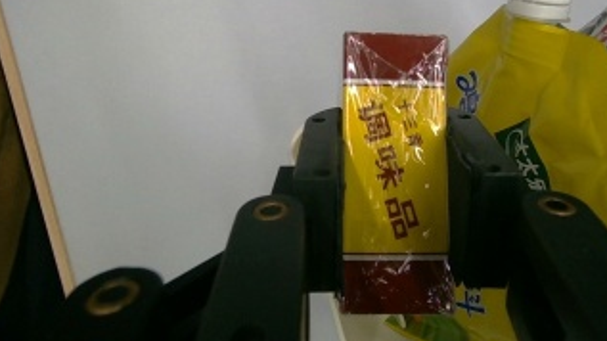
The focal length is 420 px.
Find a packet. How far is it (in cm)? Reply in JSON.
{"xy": [399, 282], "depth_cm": 8.8}
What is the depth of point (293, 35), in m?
0.325
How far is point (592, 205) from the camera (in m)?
0.120
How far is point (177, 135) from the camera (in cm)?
29.5
